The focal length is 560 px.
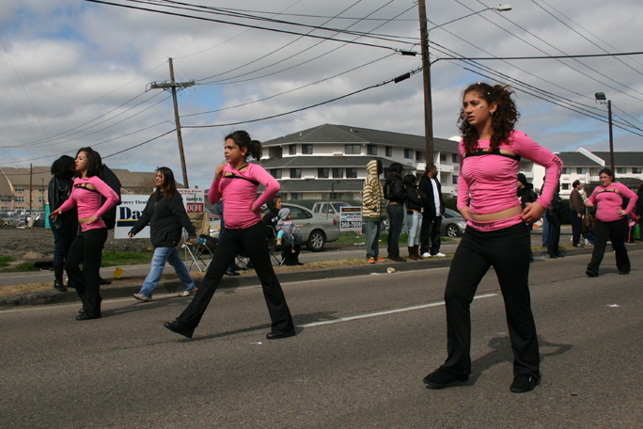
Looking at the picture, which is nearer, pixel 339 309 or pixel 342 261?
pixel 339 309

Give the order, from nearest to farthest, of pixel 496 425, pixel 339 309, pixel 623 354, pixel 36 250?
pixel 496 425, pixel 623 354, pixel 339 309, pixel 36 250

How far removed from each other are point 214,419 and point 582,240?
723 inches

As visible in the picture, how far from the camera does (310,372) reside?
4.33 metres

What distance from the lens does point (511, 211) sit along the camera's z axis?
3.71m

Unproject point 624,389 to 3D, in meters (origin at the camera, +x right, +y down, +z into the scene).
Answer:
(2.10, 1.21, 3.91)

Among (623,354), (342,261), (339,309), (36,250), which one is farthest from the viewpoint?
(36,250)

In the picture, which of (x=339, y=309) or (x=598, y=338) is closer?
(x=598, y=338)

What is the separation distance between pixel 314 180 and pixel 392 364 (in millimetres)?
56723

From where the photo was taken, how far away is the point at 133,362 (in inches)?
184

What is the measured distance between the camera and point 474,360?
458 centimetres

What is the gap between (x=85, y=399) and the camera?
3.81 metres

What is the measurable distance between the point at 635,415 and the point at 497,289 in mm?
5096

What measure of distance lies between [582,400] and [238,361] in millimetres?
2583

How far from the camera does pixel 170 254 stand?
788 centimetres

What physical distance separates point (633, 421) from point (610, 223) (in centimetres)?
712

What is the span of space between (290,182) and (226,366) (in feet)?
184

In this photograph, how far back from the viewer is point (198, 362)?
4.64m

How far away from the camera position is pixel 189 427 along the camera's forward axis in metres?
3.28

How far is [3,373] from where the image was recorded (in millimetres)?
4421

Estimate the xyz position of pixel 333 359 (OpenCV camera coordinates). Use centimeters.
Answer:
(10, 120, 466)

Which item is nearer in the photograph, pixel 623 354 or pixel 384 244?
pixel 623 354

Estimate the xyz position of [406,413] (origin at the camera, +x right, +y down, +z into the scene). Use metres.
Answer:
(0.52, 1.22, 3.45)
